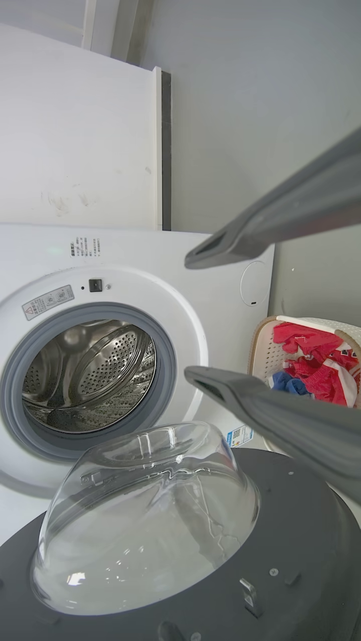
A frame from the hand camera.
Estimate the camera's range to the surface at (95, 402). 864 mm
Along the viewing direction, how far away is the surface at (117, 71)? 854 mm
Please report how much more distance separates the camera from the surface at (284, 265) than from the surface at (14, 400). 238 mm
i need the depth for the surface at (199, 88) 828 mm
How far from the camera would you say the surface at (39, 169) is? 816 mm
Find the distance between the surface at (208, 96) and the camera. 798 mm
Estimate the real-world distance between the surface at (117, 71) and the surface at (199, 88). 307 mm
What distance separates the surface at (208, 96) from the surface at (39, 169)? 613 mm
